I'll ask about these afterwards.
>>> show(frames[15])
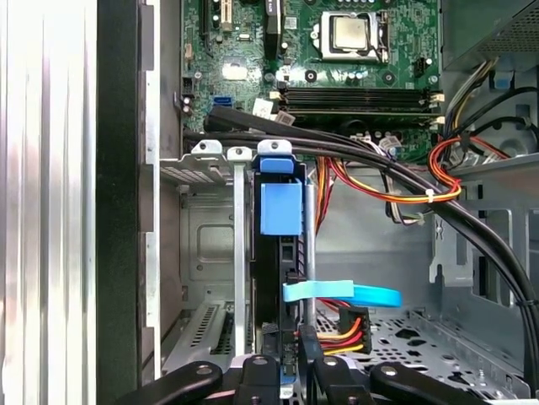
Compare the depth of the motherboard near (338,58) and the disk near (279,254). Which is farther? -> The motherboard.
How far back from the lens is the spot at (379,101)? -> 310 millimeters.
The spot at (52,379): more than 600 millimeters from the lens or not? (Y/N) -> N.
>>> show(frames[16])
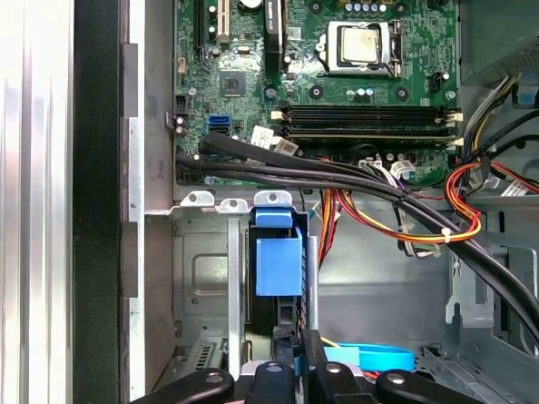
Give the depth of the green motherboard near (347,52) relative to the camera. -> 301 millimeters.
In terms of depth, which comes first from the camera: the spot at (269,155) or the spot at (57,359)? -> The spot at (269,155).
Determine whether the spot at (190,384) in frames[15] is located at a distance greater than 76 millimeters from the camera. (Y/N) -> Y.
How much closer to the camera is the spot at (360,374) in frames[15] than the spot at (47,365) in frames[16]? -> 208 millimeters.
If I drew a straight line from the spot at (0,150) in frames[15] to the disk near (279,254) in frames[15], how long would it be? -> 310 millimeters.
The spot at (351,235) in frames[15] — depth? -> 328 millimeters.
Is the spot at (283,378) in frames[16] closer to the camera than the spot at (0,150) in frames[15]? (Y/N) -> Y.
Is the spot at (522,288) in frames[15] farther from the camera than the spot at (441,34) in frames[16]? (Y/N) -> N.
